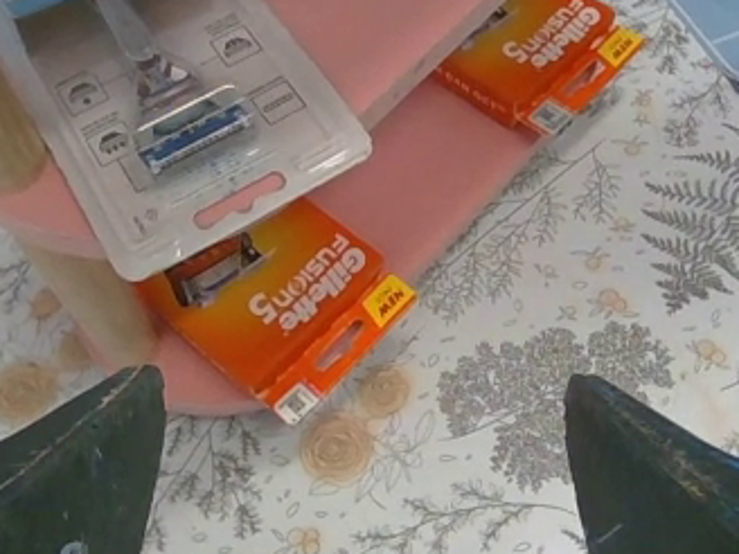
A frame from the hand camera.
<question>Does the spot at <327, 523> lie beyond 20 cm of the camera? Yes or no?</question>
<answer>yes</answer>
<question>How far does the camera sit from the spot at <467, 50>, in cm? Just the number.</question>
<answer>53.8</answer>
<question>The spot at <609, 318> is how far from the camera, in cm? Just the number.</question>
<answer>50.5</answer>
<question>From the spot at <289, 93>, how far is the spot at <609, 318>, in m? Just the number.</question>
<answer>0.253</answer>
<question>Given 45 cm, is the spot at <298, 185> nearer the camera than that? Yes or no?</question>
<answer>yes</answer>
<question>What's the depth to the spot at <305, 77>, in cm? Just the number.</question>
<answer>34.3</answer>
